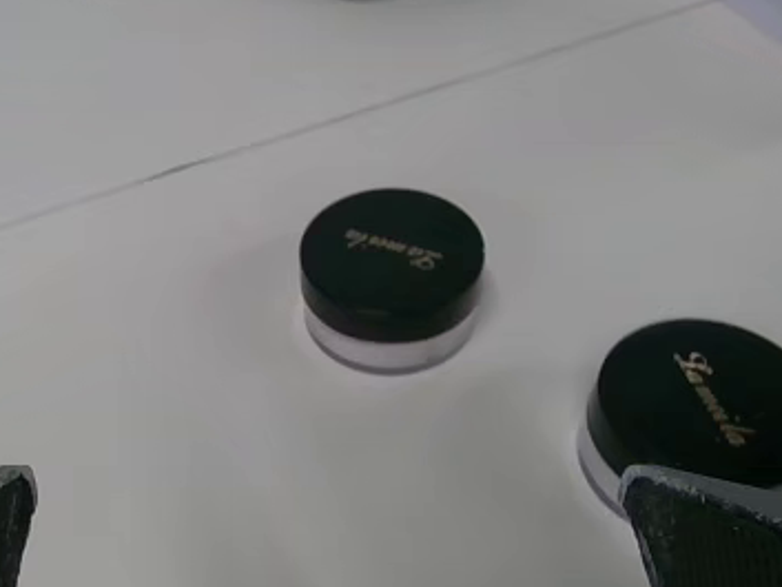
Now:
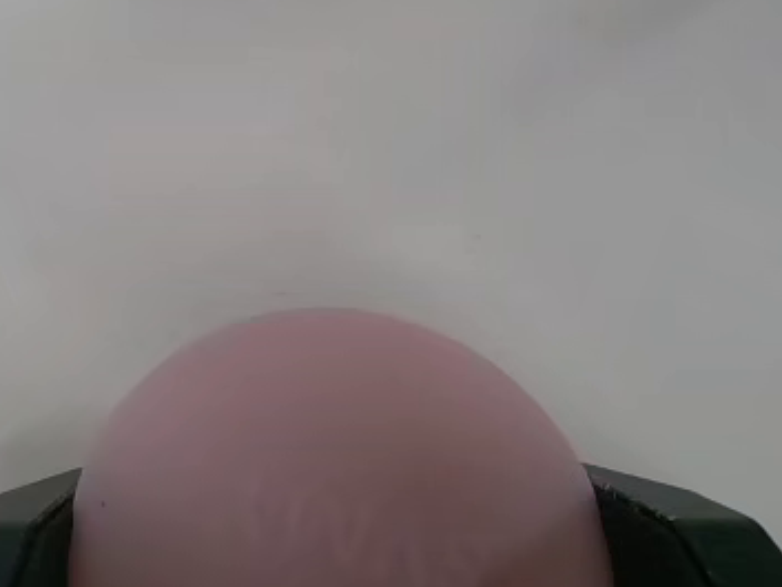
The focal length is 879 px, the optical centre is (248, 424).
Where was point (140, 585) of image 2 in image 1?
out of view
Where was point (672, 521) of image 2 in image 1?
on the gripper
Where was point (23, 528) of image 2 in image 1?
on the gripper
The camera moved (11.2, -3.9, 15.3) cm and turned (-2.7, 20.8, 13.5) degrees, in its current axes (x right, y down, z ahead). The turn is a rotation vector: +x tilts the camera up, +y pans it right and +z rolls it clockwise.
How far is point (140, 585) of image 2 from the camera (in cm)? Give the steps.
In image 1: out of view, so can't triangulate
Depth ≈ 7.6 cm
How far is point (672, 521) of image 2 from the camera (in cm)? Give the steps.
In image 1: it moves with the camera, so can't triangulate
Depth ≈ 7.2 cm
